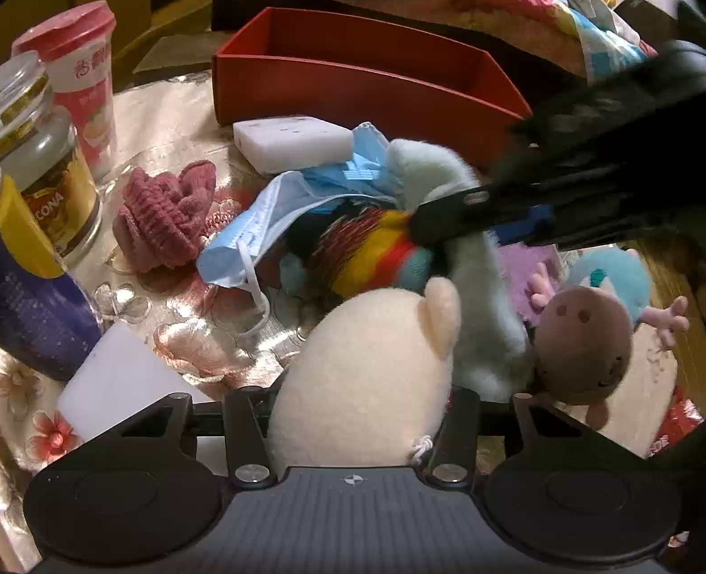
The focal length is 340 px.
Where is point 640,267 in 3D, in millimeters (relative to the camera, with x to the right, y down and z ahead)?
(224, -18, 189)

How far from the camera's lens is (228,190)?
8.67 inches

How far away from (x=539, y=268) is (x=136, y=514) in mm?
282

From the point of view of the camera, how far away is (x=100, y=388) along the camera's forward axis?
0.12 m

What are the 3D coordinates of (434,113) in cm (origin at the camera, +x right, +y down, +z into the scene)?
(6.8, -14.6, 24.9)

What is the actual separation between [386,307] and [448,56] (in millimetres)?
405

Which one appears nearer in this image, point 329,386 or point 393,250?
point 329,386

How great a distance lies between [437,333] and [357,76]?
0.725ft

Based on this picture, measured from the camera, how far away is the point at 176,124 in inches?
9.70

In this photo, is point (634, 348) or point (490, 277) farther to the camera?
point (634, 348)

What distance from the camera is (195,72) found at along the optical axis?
300mm

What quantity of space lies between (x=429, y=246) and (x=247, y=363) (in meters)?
0.11

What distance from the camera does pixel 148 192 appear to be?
143 mm

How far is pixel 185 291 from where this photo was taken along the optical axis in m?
0.18

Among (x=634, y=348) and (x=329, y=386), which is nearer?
(x=329, y=386)

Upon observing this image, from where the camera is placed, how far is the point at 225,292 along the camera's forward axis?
0.18 meters

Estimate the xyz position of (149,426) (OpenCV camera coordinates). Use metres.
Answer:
(-0.057, 0.039, 0.075)

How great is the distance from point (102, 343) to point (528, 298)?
0.27 m

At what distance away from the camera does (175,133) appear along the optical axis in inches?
9.46

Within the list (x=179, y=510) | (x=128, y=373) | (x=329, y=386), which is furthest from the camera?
(x=128, y=373)

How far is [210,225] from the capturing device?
203mm

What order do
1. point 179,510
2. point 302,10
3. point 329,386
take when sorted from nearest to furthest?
1. point 179,510
2. point 329,386
3. point 302,10

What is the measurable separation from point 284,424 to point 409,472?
37 mm
